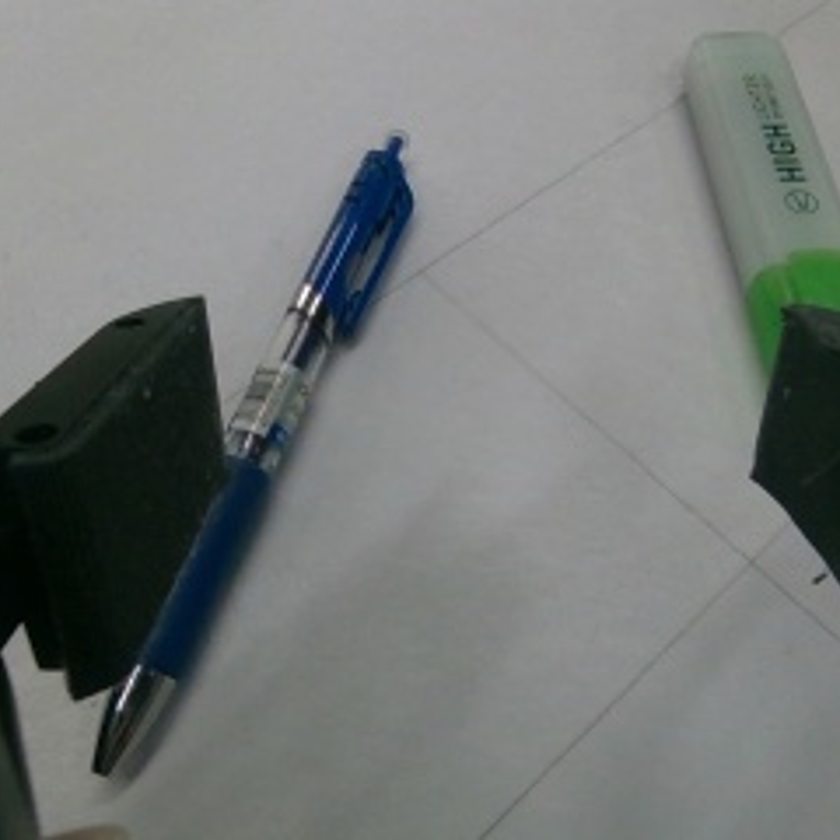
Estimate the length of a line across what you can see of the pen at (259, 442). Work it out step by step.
True span ≈ 13.7 cm
Edge pixels: (99, 773), (397, 159)
Span in pixels = √((397 - 99)² + (773 - 159)²) = 682 px
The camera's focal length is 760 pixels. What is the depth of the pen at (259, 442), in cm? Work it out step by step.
Depth = focal length · true span / span in pixels = 760 · 13.7 / 682 = 15.3 cm
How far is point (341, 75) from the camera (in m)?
0.21
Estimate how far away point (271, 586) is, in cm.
13.4
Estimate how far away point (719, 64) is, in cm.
18.5
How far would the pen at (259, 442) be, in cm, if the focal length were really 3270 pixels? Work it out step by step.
Depth = focal length · true span / span in pixels = 3270 · 13.7 / 682 = 65.7 cm
